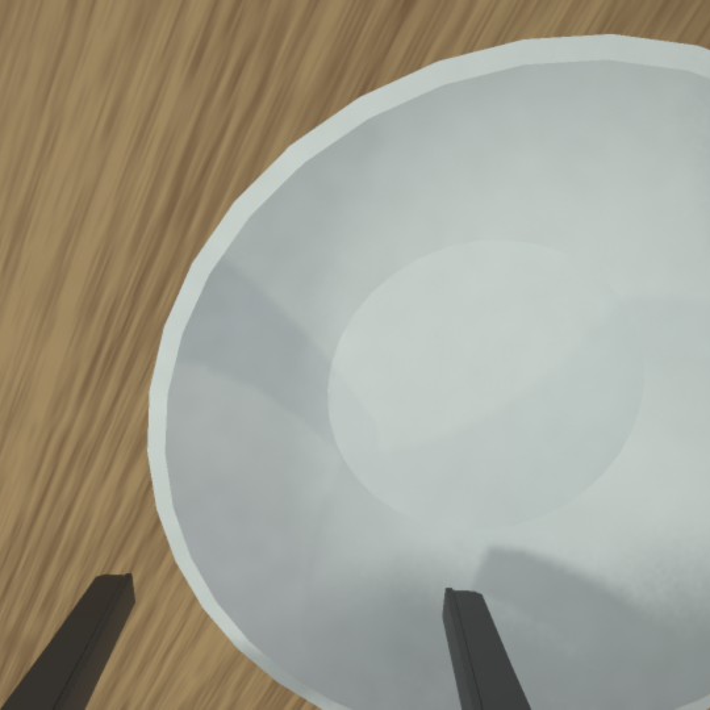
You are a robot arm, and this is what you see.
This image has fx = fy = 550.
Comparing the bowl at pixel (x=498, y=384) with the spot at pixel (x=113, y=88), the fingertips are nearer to the bowl.
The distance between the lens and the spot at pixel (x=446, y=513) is 13.3 centimetres.
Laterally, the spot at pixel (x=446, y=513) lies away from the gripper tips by 3.7 centimetres right.
